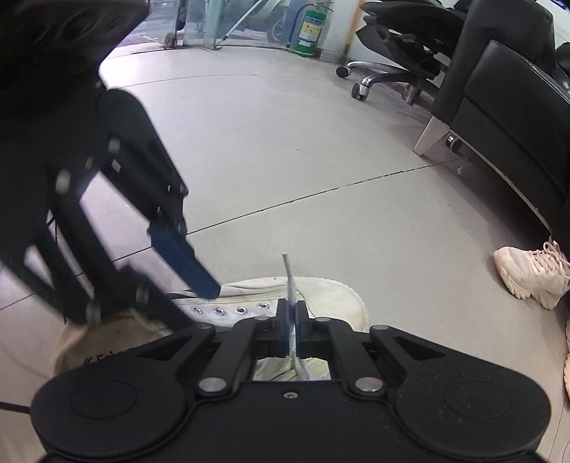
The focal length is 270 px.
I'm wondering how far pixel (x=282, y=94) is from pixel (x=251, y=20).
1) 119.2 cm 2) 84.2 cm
1) 119.2 cm
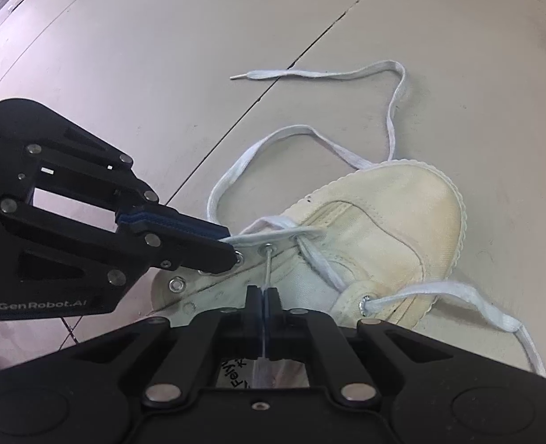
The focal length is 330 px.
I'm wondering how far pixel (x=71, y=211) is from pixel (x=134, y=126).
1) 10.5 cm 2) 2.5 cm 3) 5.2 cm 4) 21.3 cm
1) 10.5 cm
